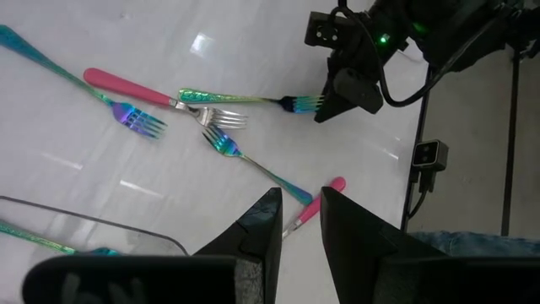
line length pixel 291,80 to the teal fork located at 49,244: 35 cm
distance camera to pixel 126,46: 33 cm
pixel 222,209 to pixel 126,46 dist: 23 cm
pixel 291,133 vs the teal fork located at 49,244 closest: the teal fork located at 49,244
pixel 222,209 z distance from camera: 34 cm
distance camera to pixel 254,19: 41 cm
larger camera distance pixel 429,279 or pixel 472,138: pixel 472,138
